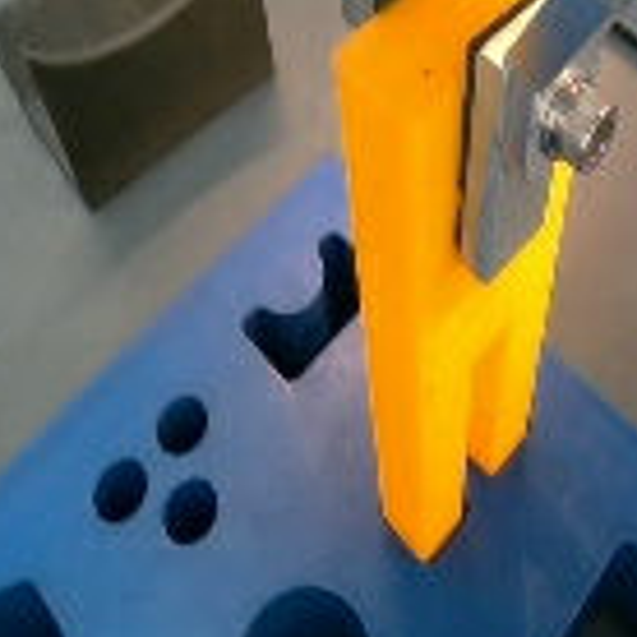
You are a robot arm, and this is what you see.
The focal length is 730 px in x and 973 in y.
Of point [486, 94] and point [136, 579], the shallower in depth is point [486, 94].
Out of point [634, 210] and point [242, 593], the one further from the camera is point [634, 210].
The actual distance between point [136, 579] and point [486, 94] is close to 18.0 cm.
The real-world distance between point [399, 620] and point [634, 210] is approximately 21.2 cm.
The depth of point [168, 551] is 24.5 cm.
